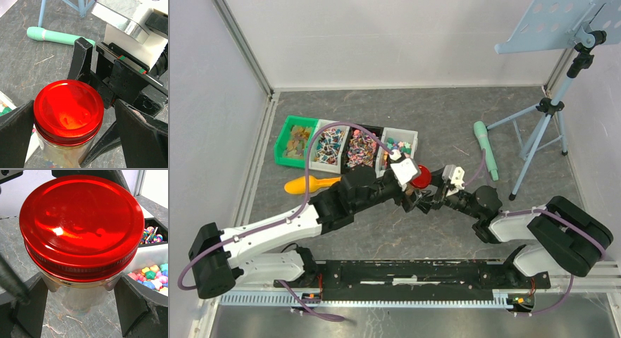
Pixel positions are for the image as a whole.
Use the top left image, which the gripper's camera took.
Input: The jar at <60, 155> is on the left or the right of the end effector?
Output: left
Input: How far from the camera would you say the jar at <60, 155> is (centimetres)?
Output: 13.9
